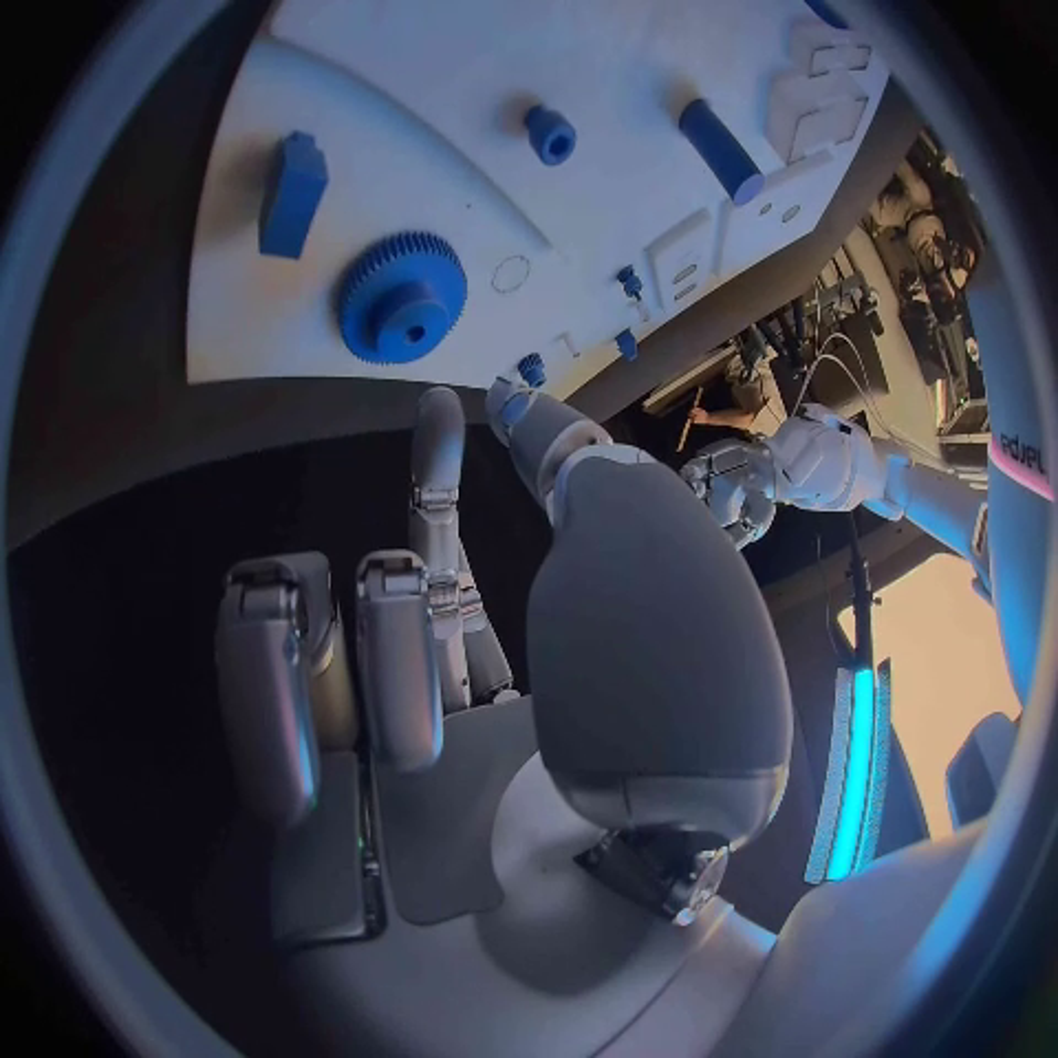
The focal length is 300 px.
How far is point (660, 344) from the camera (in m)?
0.388
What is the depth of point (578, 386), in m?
0.395
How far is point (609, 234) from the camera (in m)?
0.143
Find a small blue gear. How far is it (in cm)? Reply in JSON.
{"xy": [406, 292], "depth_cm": 10.3}
